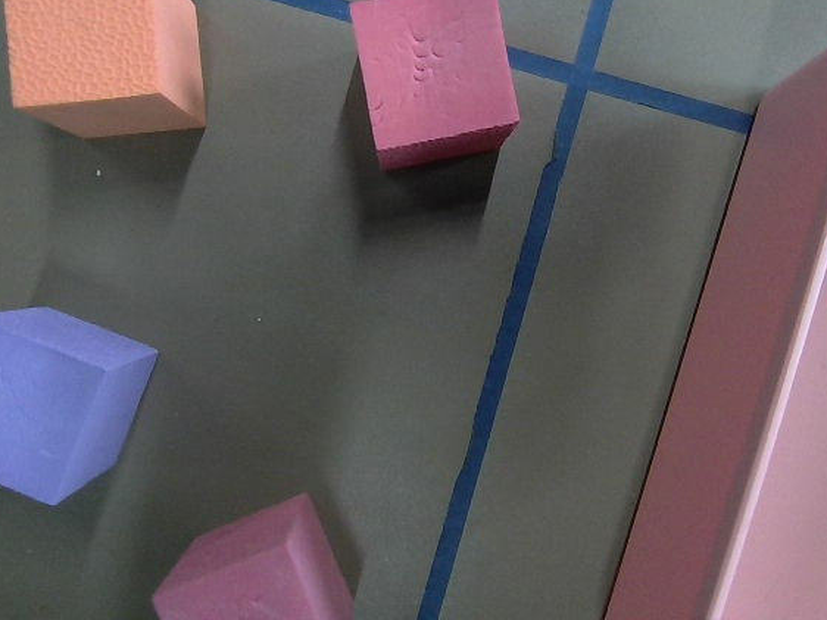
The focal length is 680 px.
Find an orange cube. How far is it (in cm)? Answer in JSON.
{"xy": [105, 53], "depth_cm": 27.4}
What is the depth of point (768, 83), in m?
0.335
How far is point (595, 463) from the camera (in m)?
0.334
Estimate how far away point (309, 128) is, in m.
0.334
